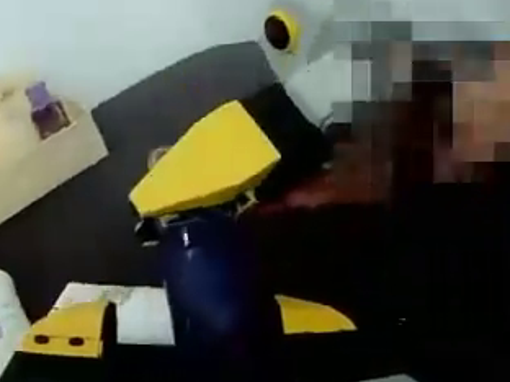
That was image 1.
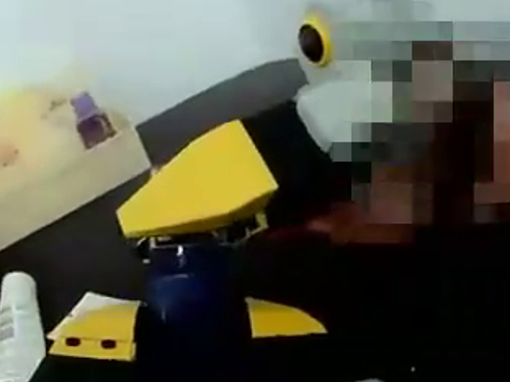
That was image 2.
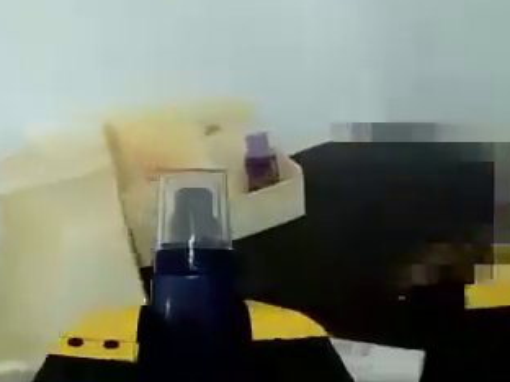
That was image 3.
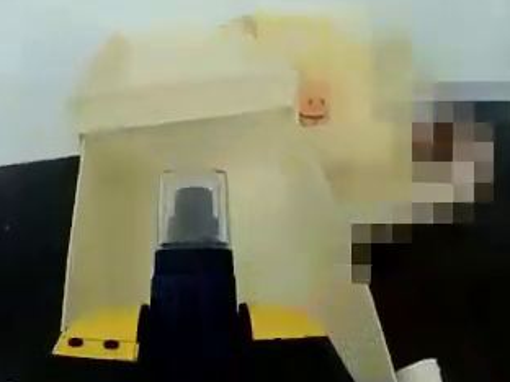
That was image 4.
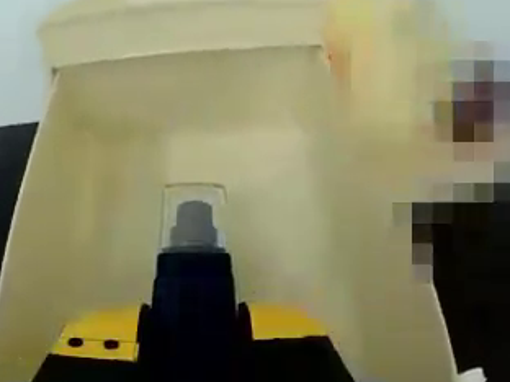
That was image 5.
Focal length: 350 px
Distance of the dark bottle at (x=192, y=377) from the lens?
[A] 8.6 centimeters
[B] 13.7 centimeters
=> A
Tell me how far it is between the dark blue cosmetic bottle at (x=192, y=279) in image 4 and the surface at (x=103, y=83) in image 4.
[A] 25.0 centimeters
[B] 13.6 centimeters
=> B
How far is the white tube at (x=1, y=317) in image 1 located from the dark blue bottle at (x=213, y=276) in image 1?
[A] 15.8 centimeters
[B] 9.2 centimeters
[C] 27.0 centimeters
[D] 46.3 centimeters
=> A
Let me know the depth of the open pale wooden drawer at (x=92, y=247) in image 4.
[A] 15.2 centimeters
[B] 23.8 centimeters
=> A
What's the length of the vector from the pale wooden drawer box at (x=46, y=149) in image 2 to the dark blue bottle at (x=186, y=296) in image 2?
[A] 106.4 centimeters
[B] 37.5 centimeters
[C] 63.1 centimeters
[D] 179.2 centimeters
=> B
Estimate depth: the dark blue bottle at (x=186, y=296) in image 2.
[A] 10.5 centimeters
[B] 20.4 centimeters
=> A
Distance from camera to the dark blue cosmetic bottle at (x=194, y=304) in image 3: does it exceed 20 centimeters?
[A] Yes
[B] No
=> B
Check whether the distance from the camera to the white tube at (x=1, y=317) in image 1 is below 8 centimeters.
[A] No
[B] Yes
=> A
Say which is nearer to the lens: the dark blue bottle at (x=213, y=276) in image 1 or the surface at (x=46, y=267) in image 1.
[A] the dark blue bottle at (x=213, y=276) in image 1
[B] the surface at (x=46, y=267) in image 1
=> A
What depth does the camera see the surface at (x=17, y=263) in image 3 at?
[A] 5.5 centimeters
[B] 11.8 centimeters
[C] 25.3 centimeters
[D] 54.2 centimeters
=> C
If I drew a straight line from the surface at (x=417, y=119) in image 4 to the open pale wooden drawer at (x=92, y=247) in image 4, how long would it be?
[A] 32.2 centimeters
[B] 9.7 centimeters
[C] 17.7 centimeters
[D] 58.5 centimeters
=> A
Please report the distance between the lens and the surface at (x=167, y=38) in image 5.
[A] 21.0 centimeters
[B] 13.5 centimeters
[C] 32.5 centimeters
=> B
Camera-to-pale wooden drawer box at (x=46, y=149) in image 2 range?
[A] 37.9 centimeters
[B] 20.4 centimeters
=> A
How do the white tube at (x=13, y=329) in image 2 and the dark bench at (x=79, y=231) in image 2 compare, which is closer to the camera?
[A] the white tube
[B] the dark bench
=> A
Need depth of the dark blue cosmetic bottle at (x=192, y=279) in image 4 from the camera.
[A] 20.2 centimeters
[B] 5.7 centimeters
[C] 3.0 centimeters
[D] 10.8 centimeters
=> D
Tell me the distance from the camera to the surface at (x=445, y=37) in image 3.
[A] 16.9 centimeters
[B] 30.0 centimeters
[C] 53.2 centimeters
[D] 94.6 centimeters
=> C
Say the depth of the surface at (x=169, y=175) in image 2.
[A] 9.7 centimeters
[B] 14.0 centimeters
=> A
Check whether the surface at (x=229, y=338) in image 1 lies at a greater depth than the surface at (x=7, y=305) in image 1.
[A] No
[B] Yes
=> A
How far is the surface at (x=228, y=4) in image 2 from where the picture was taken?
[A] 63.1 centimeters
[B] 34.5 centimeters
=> A
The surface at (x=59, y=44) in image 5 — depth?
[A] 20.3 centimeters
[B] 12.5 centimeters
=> B
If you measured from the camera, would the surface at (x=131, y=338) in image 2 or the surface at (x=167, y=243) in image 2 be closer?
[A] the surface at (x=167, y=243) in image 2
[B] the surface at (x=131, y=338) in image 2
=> B
